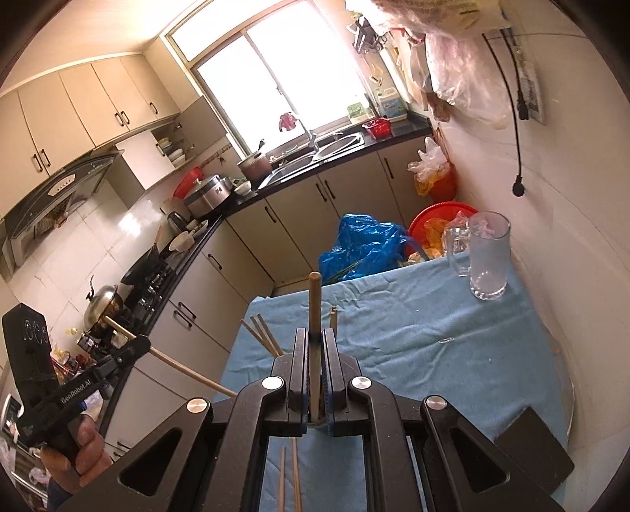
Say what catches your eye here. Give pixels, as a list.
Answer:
- glass mug (486, 256)

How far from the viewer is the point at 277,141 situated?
1.78 meters

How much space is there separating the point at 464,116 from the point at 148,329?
150.5 centimetres

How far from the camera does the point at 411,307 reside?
1.490 feet

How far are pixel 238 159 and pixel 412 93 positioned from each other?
4.926ft

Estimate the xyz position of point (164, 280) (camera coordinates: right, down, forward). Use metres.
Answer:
(-0.802, 0.046, 1.157)

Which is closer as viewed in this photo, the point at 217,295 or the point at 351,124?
the point at 217,295

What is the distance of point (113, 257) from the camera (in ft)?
3.96

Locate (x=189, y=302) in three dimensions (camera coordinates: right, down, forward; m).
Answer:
(-0.645, 0.161, 1.173)

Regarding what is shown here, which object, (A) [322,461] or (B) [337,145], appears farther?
(B) [337,145]

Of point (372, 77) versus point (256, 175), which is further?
point (256, 175)

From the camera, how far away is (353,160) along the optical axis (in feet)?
3.98

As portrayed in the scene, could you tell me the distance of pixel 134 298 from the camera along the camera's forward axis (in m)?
1.18

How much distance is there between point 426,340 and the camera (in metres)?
0.39

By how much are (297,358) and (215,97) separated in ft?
7.17

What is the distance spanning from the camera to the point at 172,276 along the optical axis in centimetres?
115.6

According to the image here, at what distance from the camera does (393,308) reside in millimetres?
476

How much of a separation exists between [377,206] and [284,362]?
1.42 m
